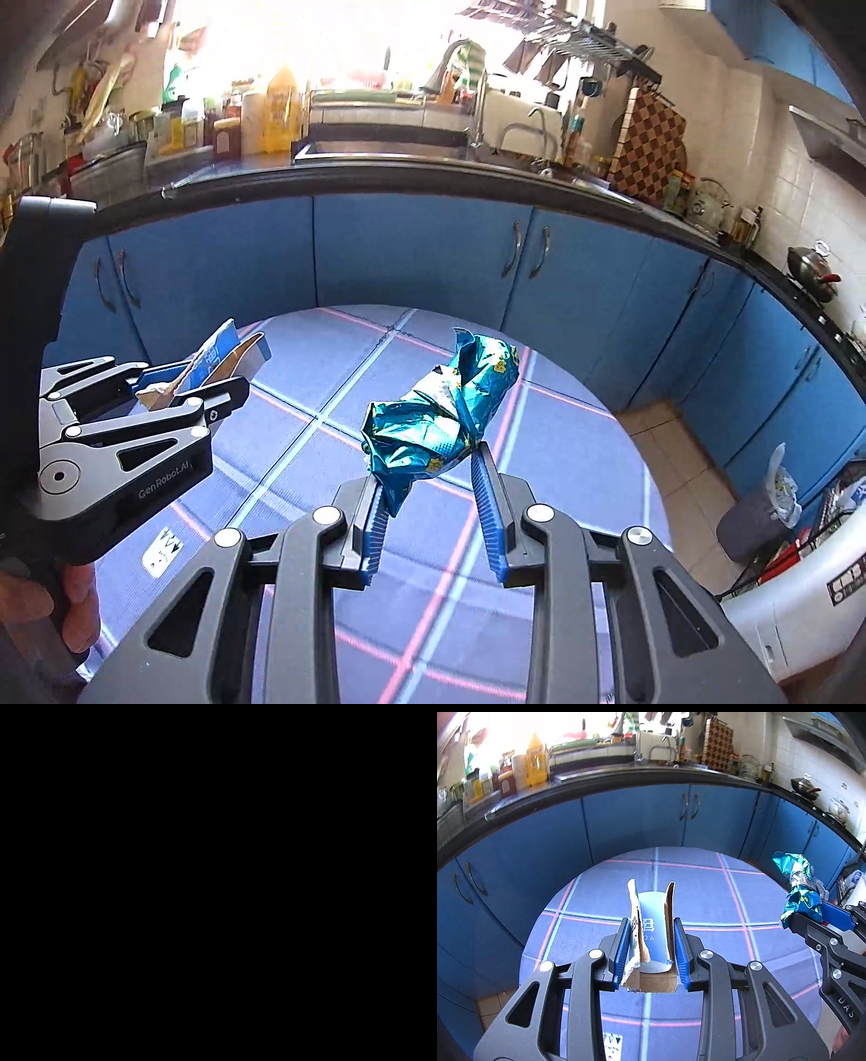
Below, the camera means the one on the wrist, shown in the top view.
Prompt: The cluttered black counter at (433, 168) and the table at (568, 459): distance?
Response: 44.1 cm

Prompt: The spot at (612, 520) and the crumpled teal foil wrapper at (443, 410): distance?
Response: 24.9 cm

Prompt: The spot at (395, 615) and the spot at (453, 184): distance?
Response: 54.3 cm

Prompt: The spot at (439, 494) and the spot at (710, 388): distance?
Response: 143.5 cm

